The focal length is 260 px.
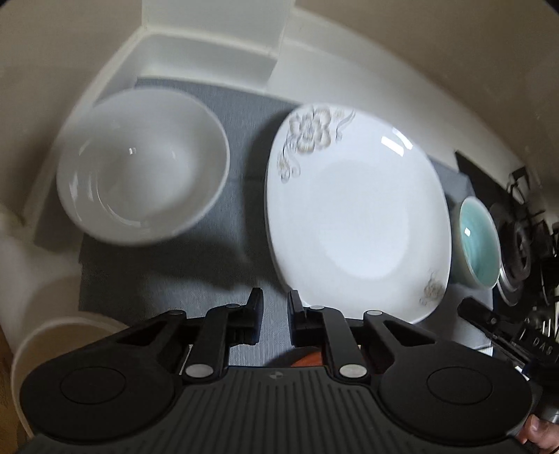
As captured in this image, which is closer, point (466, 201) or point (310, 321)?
point (310, 321)

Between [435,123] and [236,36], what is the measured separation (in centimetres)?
37.7

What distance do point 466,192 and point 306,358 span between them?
361 millimetres

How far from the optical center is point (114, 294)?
0.163 m

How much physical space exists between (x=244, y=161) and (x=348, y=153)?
0.106m

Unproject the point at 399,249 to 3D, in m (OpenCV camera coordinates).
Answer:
(0.125, 0.015, 0.246)

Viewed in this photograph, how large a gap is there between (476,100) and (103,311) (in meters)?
0.632

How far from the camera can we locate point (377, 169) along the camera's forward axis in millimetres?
259

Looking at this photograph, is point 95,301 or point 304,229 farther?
point 304,229

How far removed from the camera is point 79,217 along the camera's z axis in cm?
12.0

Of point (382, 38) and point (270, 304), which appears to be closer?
point (270, 304)

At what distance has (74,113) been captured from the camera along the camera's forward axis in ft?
0.443

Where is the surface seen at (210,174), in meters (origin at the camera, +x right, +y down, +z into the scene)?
(-0.044, -0.039, 0.166)

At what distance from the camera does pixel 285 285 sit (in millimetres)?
173

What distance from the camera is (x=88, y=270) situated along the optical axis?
6.30 inches

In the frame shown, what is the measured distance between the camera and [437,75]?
328 mm

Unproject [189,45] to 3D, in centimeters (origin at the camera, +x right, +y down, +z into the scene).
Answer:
(-8.7, -19.1, 20.3)

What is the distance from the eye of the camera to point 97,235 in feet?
0.393

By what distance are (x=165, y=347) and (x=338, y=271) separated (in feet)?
0.556

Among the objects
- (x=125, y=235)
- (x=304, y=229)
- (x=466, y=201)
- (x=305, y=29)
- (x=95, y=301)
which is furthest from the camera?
(x=305, y=29)

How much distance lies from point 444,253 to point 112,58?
1.239 feet

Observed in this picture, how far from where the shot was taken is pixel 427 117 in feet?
1.232

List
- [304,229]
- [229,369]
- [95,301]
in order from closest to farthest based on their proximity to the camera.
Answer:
1. [229,369]
2. [95,301]
3. [304,229]
